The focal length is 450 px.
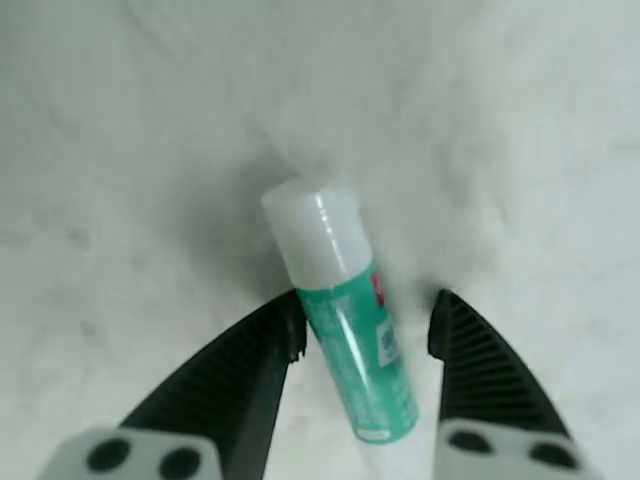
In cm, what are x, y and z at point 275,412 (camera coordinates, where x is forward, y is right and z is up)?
(11.3, -1.4, -4.3)

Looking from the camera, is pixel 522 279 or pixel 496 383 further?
pixel 522 279

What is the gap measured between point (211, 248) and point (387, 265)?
0.06 metres

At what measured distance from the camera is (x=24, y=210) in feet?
0.41

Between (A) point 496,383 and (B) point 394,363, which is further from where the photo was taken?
(B) point 394,363

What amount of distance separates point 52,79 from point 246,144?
5.0 cm

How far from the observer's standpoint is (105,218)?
0.13 m

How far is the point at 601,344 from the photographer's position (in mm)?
160

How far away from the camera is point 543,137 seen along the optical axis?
0.418 ft

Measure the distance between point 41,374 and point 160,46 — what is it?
0.378ft

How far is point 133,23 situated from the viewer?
0.357 feet

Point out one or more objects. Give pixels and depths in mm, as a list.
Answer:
- glue stick (346,330): 132 mm

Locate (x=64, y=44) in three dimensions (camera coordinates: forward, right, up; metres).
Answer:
(0.110, -0.065, 0.048)

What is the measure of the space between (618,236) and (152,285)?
14.8 centimetres

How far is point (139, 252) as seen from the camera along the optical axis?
0.14 metres

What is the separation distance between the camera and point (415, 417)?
0.15m

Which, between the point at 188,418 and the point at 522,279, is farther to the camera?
the point at 522,279

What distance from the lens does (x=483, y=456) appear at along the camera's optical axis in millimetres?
73
